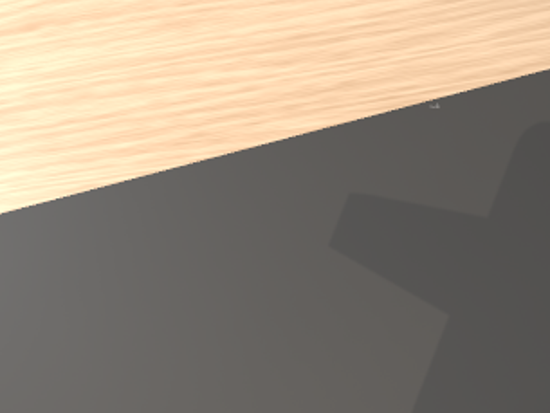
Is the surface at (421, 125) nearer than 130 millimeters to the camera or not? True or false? False.
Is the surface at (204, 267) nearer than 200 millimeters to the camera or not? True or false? False.
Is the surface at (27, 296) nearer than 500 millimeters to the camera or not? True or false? True.
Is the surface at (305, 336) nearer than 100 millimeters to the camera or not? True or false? False.
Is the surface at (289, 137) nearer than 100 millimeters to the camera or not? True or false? False.
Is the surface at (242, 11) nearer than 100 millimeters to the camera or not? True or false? False.
